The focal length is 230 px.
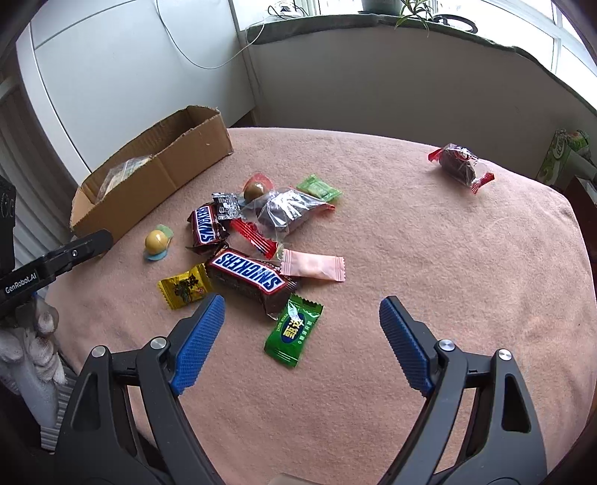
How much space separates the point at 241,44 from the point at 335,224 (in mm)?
771

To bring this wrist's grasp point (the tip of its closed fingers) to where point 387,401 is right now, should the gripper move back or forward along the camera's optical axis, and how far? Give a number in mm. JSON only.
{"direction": "back", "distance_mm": 19}

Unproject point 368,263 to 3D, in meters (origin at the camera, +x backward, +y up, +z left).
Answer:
(-0.177, -0.022, -0.054)

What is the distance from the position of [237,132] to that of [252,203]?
0.227 m

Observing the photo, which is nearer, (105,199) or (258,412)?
(258,412)

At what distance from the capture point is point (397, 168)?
0.787 ft

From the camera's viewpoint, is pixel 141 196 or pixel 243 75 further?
pixel 243 75

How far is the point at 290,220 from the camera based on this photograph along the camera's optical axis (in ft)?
0.581

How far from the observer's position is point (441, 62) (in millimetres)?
407

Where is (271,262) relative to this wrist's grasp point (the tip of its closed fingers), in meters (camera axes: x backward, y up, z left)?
(-0.044, 0.017, 0.023)

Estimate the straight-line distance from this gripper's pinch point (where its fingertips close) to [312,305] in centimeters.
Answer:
3.1

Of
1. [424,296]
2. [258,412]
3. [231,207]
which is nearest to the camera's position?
[258,412]

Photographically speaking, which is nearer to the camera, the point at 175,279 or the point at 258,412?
the point at 258,412

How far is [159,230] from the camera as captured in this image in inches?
9.10

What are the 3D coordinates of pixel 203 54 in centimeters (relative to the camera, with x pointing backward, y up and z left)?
(-46.7, 52.6, 27.8)

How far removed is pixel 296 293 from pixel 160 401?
0.435 ft

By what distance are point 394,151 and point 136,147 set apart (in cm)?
42.7

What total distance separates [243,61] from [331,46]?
320 mm

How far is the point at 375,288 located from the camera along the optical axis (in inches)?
6.41

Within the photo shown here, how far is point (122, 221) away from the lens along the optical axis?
23.1cm

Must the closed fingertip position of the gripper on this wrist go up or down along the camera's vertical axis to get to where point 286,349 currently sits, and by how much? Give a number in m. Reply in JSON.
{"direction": "down", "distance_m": 0.038}

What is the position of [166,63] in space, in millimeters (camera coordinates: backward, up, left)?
(-379, 430, 334)

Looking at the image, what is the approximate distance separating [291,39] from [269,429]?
0.841 m

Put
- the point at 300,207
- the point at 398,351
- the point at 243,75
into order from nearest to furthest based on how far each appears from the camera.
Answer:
the point at 398,351 < the point at 300,207 < the point at 243,75

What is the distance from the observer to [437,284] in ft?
0.507

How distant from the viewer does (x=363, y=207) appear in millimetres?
212

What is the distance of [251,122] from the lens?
817mm
